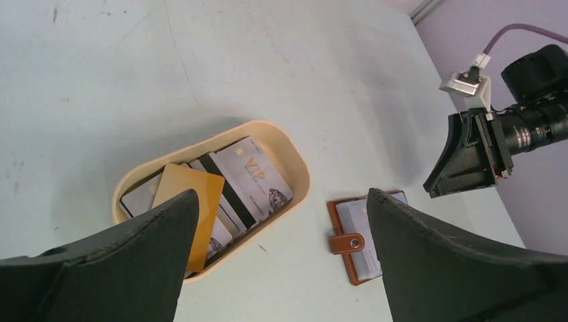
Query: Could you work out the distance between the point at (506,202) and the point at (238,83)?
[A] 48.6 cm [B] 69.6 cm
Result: [B]
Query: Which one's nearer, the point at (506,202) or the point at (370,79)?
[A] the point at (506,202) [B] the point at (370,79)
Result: [B]
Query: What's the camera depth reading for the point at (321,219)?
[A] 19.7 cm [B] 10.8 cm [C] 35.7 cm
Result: [C]
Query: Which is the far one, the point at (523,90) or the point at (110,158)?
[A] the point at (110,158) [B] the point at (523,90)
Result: [B]
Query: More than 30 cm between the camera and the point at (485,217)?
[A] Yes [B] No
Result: [A]
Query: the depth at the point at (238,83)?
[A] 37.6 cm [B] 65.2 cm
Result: [A]
